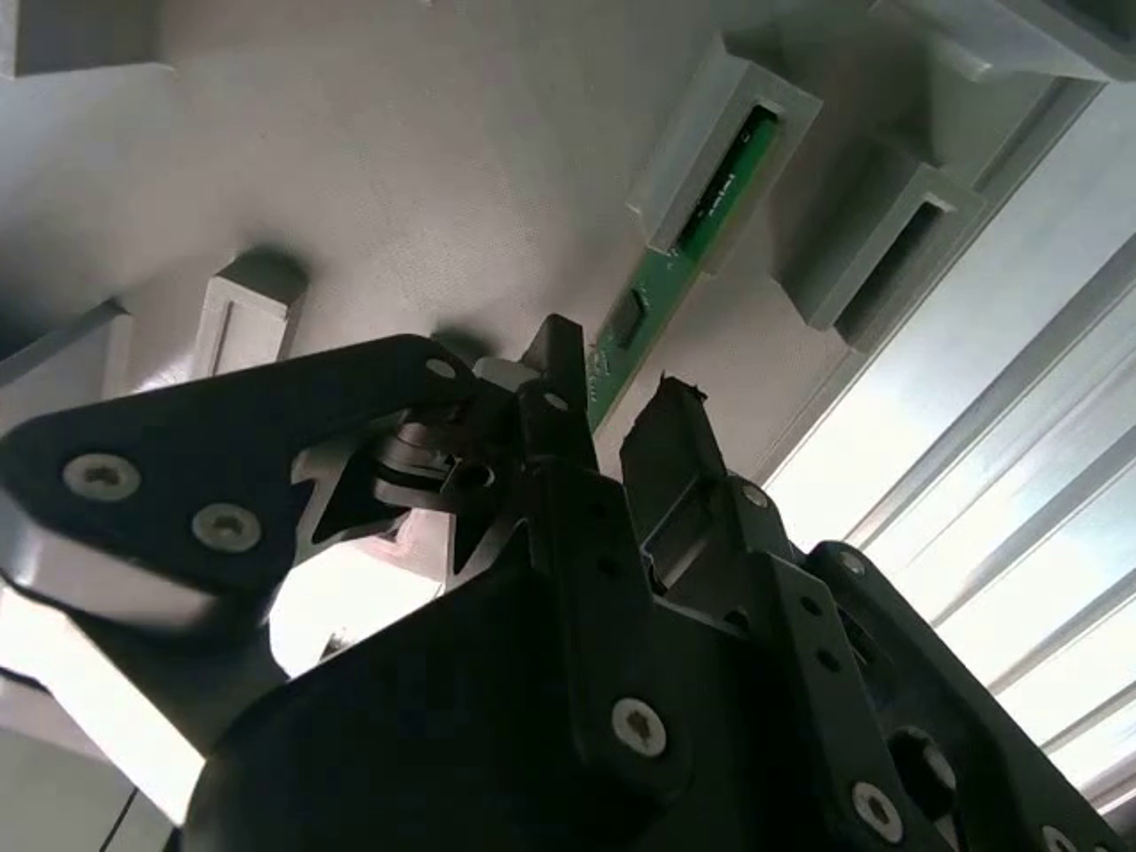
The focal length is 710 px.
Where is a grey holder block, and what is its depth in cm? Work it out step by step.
Location: (732, 84)
Endpoints: (658, 251), (769, 71)
Size in the image = √((769 - 658)² + (251 - 71)²) = 211 px
Real size ≈ 3.6 cm
Depth = focal length × real size / size in the image = 710 × 3.6 / 211 = 12.1 cm
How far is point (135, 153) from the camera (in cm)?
14.8
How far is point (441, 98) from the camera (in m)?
0.14
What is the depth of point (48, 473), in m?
0.07
